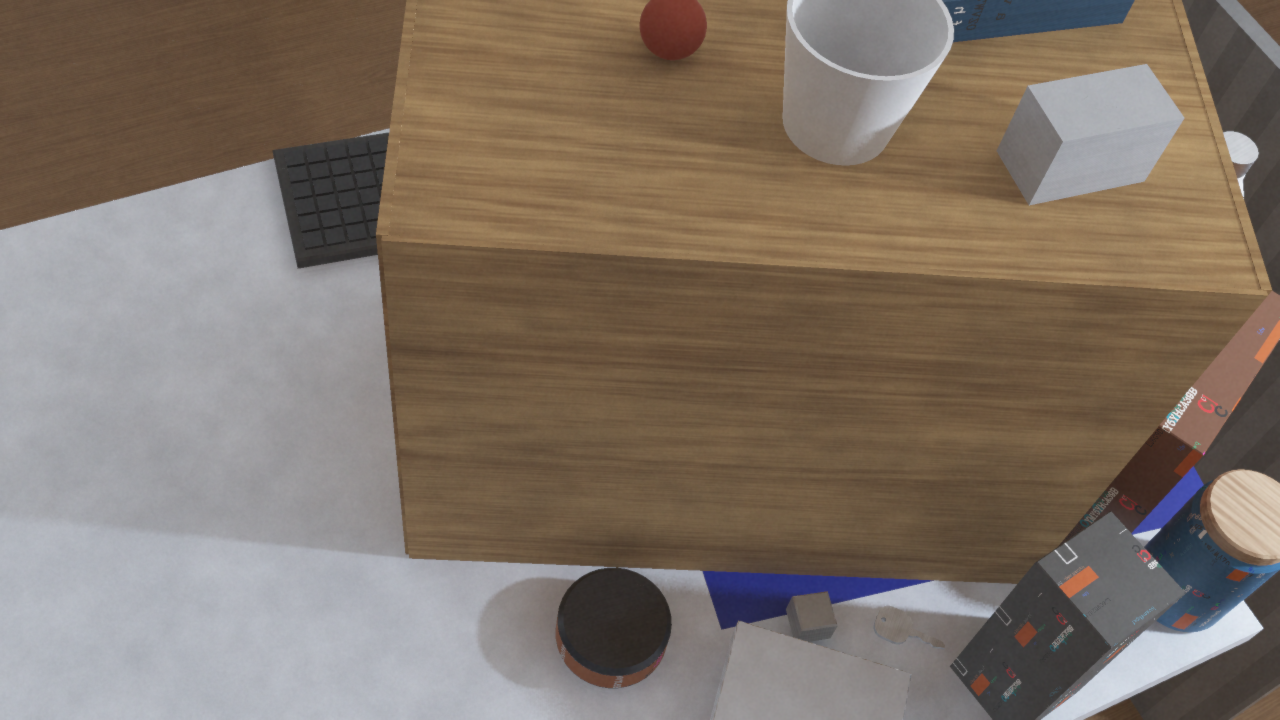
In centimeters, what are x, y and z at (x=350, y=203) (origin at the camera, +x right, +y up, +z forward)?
(-25.7, 13.9, 121.6)

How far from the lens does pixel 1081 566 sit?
89.5 centimetres

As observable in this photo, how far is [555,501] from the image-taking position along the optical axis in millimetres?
976

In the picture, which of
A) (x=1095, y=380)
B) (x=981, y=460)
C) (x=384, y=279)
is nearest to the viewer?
(x=384, y=279)

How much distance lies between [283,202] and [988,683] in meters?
0.720

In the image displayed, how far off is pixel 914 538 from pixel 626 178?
0.413m

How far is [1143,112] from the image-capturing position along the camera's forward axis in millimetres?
758

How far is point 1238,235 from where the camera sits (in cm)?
78.9

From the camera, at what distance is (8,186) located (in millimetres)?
2042

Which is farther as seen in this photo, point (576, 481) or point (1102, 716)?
point (1102, 716)

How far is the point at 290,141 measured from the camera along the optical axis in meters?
2.146

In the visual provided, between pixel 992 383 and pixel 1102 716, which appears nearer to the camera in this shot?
pixel 992 383

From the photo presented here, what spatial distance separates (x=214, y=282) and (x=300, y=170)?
132 mm

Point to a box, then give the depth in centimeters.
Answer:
(1065,622), 89.6 centimeters

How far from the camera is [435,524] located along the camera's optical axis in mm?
1007

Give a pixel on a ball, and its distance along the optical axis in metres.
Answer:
(673, 27), 0.787 metres

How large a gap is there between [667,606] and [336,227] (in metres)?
0.454

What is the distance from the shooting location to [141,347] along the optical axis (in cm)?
113.4

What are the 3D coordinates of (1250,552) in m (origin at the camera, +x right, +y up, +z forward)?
(0.436, -0.137, 0.977)
